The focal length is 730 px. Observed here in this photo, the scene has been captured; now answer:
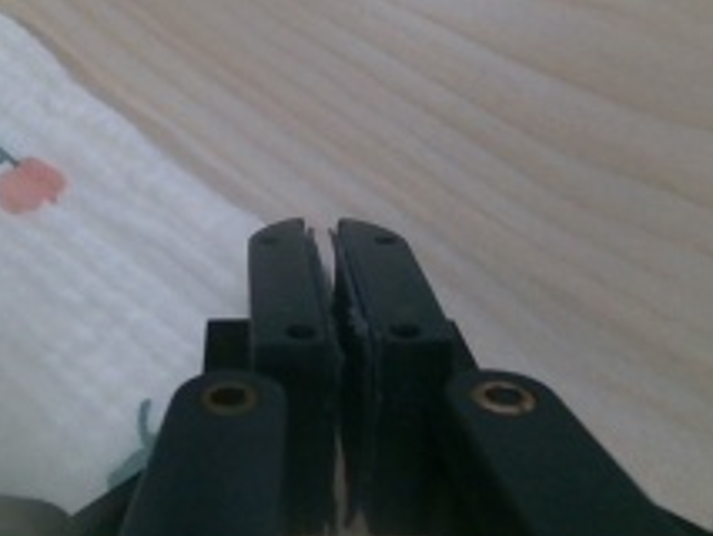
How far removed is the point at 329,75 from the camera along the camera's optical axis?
0.151m

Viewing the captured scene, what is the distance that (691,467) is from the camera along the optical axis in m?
0.112

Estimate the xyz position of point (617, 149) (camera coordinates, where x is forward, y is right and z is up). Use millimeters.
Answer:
(138, 46, 22)

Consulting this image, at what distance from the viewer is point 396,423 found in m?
0.077

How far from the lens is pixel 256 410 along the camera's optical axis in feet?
0.221

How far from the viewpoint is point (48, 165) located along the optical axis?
0.144 metres

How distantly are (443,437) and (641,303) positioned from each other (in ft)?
0.212

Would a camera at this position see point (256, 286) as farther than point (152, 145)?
No

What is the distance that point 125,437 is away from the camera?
4.62 inches

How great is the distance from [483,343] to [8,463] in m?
0.081

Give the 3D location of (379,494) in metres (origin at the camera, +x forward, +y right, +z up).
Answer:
(0.078, 0.002, -0.024)

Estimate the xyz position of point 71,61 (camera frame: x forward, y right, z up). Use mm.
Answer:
(157, -65, 47)

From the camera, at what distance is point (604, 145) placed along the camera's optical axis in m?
0.139

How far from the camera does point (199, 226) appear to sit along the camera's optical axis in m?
0.136

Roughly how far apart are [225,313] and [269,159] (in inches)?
1.34

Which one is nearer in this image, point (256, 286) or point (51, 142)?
point (256, 286)

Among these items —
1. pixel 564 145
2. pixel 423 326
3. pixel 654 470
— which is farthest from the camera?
pixel 564 145

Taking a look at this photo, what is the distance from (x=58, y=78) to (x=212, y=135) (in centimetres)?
4.2

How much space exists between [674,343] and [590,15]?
71 mm

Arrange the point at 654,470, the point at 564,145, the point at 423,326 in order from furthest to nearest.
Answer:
the point at 564,145
the point at 654,470
the point at 423,326

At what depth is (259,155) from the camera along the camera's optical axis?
5.59 inches

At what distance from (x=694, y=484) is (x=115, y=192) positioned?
0.359ft

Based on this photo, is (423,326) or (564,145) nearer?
(423,326)
